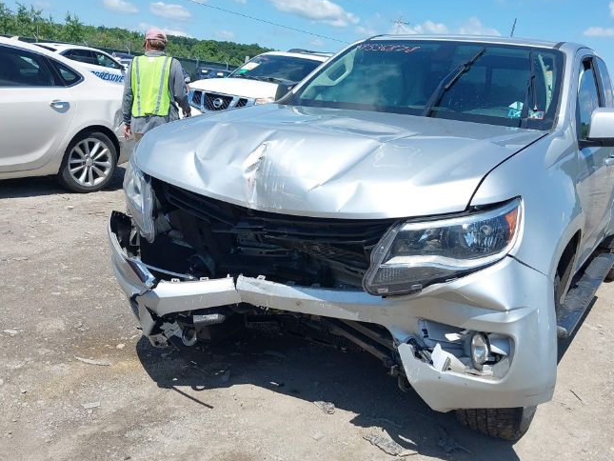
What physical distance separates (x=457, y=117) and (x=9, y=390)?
2.73 m

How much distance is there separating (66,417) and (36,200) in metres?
4.75

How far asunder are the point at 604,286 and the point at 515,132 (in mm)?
3415

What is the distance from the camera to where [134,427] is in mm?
3170

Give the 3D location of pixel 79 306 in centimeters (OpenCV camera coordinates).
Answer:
(-151, 50, 458)

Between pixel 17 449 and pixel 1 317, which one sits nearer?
pixel 17 449

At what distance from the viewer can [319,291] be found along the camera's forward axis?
2862 millimetres

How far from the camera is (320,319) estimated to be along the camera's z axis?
3091mm

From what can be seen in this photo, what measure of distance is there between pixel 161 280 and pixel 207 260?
0.23 m

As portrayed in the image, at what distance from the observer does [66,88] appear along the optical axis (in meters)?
7.67

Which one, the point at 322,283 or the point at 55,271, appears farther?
the point at 55,271

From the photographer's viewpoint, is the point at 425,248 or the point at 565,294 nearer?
the point at 425,248

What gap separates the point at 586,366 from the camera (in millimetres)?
4189

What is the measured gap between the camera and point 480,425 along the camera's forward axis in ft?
10.1

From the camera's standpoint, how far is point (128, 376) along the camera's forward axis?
3.66 meters

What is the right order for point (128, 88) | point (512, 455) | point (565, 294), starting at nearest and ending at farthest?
point (512, 455)
point (565, 294)
point (128, 88)

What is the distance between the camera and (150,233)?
130 inches

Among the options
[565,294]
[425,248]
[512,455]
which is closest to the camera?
[425,248]

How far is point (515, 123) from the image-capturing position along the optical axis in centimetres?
356

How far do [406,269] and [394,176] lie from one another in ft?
1.25

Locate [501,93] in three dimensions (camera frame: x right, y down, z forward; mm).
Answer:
(1101, -775, 3807)

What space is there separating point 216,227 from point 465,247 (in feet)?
3.91

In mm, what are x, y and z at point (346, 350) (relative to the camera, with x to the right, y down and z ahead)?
(212, 653, 3667)
